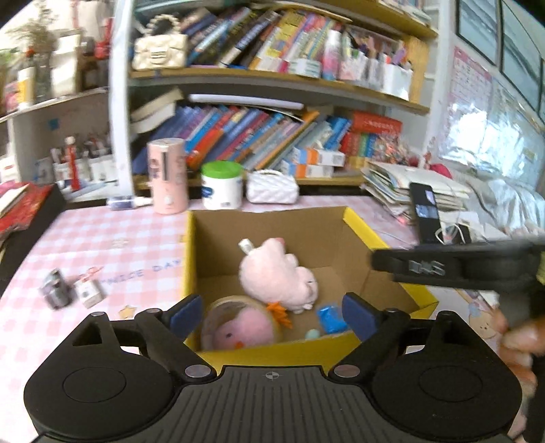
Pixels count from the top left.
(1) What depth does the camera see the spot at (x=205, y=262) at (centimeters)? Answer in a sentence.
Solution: The range from the camera to the spot at (x=205, y=262) is 37.1cm.
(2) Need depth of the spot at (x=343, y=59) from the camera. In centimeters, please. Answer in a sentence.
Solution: In this image, the depth of the spot at (x=343, y=59) is roughly 58.3cm.
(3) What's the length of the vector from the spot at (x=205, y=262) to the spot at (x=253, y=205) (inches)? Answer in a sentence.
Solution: A straight line from the spot at (x=205, y=262) to the spot at (x=253, y=205) would be 11.3in long.
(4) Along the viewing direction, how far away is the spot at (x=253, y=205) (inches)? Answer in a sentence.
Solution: The spot at (x=253, y=205) has a depth from the camera of 24.8in.
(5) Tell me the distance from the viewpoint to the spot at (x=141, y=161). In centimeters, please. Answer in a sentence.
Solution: The camera sees the spot at (x=141, y=161) at a depth of 61.9cm.
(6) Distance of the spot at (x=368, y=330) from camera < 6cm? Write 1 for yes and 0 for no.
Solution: 0
